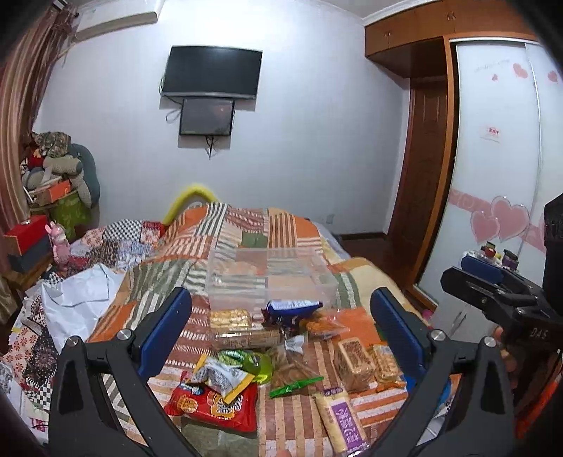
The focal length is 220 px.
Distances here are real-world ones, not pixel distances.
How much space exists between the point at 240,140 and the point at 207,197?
1.731 feet

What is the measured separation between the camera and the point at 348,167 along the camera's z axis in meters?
2.019

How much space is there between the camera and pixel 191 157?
1.517m

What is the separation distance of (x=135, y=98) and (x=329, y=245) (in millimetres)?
1733

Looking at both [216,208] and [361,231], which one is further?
[361,231]

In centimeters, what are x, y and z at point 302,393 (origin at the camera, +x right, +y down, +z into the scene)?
(2.9, 23.3, 23.6)

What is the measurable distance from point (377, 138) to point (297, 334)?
222.4cm

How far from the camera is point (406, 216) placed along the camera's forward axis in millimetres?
2113

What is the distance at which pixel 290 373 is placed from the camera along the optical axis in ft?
0.820

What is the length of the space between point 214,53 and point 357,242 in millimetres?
2313

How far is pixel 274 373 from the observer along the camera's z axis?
0.843 feet

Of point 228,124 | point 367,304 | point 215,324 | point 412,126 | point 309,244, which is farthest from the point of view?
point 412,126

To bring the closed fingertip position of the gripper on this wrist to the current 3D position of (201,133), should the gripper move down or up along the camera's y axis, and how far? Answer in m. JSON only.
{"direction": "up", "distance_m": 0.725}

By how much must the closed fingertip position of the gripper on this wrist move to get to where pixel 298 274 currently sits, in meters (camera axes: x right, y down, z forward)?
(0.043, 0.089, 0.423)

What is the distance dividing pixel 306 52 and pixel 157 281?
2.010 meters

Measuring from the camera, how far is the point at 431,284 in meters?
1.238

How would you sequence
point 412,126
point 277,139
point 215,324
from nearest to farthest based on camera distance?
point 215,324
point 277,139
point 412,126

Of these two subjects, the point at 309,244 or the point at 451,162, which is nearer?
the point at 309,244

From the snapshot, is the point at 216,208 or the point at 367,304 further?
the point at 216,208

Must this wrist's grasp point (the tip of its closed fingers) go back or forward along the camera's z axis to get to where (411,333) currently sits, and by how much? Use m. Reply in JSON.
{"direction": "back", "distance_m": 0.063}

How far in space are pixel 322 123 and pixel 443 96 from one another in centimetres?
137.5

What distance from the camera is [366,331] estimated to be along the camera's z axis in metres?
0.369

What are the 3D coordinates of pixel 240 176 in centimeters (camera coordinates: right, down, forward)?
(-34.3, -41.7, 170.9)

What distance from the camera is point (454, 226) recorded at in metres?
1.080

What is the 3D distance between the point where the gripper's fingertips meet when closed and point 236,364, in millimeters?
226

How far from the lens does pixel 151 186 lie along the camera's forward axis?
147.7 centimetres

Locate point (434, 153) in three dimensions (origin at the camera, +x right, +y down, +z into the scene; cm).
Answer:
(152.7, -74.2, 168.1)
